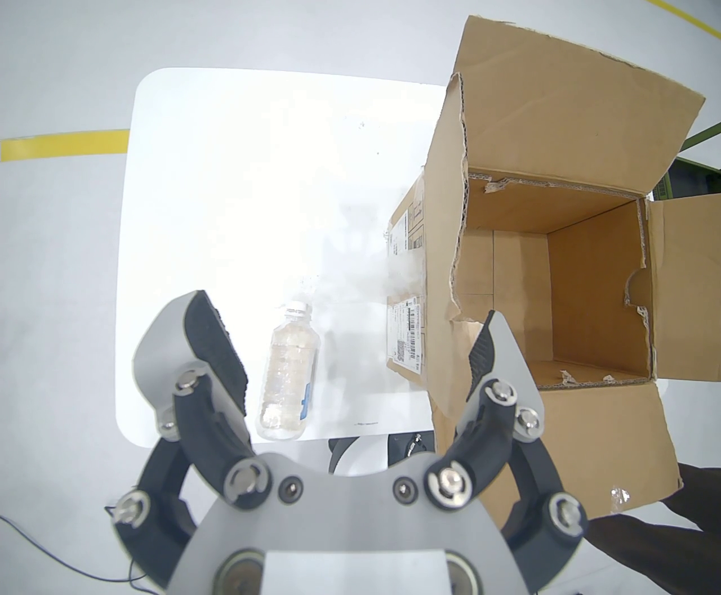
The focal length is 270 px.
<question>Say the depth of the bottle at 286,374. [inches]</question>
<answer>13.9 in.</answer>
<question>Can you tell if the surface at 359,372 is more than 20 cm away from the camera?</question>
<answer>Yes.</answer>
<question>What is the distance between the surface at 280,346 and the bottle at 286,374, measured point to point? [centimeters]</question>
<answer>4.0 cm.</answer>
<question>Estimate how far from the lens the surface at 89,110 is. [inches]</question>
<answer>37.7 in.</answer>
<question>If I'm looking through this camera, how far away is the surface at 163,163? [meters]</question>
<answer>0.399 m.</answer>
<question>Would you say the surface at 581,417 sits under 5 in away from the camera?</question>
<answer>No.</answer>
